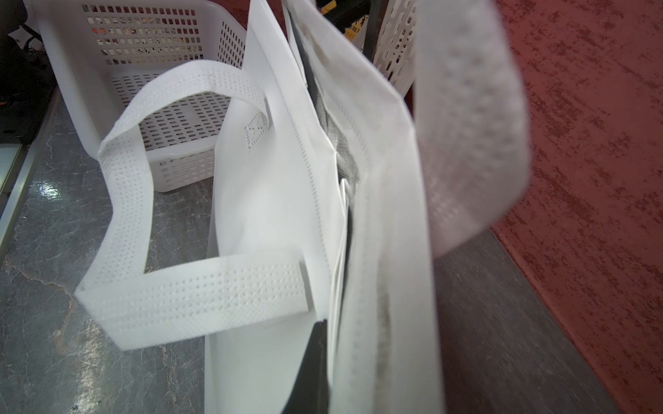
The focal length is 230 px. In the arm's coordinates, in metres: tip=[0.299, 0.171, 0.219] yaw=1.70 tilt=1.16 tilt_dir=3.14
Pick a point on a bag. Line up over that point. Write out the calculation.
Bag: at (261, 289)
Where the gripper would land: (270, 377)
Offset right in the picture ≈ -0.030 m
Offset up in the picture ≈ 0.012 m
Picture right, in the arm's axes = (cos(yaw), sin(yaw)) = (cos(1.70), sin(1.70)) = (-0.129, 0.992)
Picture up, in the arm's axes = (-sin(yaw), cos(yaw)) = (-0.992, -0.129)
Move = offset right × picture right + offset up × picture up = -0.030 × (-0.129, 0.992) + 0.012 × (-0.992, -0.129) = (-0.008, -0.031) m
Target = tip + move = (0.299, 0.171) + (-0.008, -0.031) = (0.291, 0.140) m
Distance to move = √((-0.008)² + (-0.031)²) = 0.032 m
Lined up before moving (within 0.02 m)? 0.032 ≥ 0.02, so no
